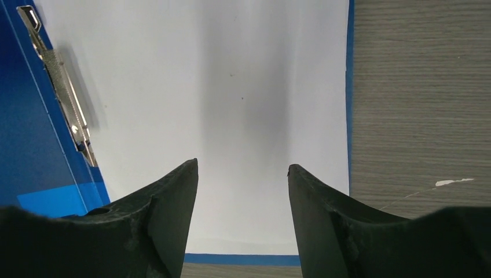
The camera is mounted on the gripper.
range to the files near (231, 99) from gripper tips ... 65 mm
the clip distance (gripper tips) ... 154 mm
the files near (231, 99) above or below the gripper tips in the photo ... above
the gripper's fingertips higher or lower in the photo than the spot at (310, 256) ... higher
